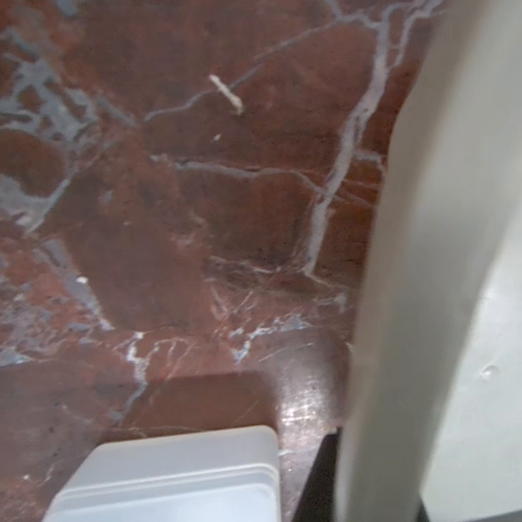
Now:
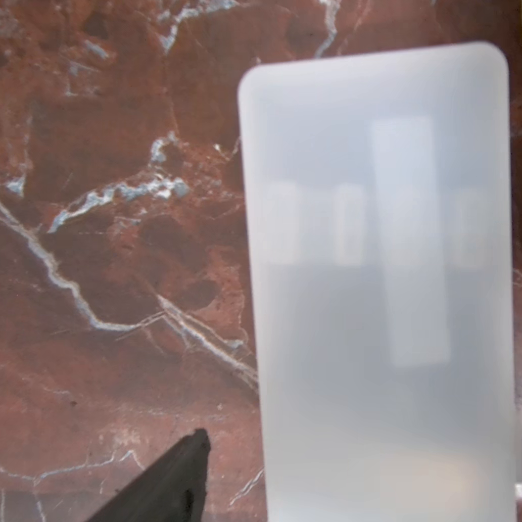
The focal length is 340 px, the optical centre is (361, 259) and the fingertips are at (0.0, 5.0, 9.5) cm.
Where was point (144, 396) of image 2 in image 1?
out of view
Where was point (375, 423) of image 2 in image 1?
out of view
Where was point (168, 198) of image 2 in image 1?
out of view
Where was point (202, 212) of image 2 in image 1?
out of view
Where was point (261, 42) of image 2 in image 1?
[65, 392]
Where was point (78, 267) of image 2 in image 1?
out of view
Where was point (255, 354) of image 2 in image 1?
out of view
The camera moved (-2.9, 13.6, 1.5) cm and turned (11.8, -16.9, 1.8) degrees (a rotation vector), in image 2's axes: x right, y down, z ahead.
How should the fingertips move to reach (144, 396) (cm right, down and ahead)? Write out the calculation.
Match in image 1: out of view, so can't triangulate
Estimated depth: about 12.3 cm
Right of the camera: about -7.9 cm
Down from the camera: about 4.6 cm
From the fingertips = (right, down, depth) - fingertips = (-7.9, 4.6, 12.3) - (0.0, 5.0, 9.5) = (-7.9, -0.4, 2.8) cm
Between the fingers? no
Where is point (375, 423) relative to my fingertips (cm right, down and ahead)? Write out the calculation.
Match in image 1: out of view, so can't triangulate
Estimated depth: about 11.5 cm
Right of the camera: about 0.5 cm
Down from the camera: about 5.2 cm
From the fingertips = (right, down, depth) - fingertips = (0.5, 5.2, 11.5) - (0.0, 5.0, 9.5) = (0.5, 0.2, 2.0) cm
Between the fingers? no
